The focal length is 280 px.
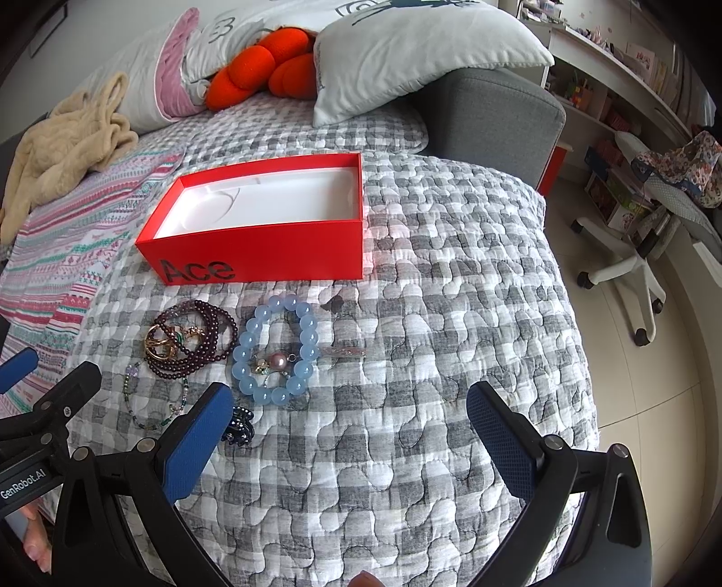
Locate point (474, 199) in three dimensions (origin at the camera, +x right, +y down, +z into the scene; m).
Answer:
(0.132, -0.113, 0.263)

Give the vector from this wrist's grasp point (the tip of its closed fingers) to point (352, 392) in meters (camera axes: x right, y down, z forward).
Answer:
(-0.001, 0.017, 0.034)

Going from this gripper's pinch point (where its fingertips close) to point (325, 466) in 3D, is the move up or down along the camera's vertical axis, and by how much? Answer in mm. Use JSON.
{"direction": "down", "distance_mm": 55}

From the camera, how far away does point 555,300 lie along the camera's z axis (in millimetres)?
199

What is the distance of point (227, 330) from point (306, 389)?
0.075m

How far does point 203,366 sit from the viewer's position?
0.563ft

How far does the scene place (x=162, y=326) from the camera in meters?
0.167

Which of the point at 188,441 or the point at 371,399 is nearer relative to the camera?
the point at 188,441

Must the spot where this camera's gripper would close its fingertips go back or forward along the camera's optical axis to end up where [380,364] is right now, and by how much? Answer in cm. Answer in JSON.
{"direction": "forward", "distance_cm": 4.3}

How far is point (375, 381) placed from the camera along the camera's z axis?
0.167 m

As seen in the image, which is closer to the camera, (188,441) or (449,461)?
(188,441)

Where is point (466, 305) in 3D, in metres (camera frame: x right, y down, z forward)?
(0.086, 0.001, 0.196)

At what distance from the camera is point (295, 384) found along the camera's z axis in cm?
16.2

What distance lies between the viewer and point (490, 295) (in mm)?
200

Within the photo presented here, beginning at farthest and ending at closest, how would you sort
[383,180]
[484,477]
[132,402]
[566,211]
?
[566,211]
[383,180]
[132,402]
[484,477]

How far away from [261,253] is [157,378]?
12.5 centimetres

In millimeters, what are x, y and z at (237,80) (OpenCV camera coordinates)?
(-287, -559, 475)

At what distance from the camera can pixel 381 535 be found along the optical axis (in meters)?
0.114

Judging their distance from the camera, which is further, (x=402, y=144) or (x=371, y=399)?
(x=402, y=144)

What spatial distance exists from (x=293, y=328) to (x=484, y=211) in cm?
22.3

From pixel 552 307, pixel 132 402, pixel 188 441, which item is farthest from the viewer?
pixel 552 307

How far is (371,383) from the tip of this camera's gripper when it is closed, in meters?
0.040

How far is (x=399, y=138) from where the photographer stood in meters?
0.375

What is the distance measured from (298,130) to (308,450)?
45.8cm

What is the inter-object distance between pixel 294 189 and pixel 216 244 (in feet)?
0.271

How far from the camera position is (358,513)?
0.400 feet

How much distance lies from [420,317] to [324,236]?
8.6cm
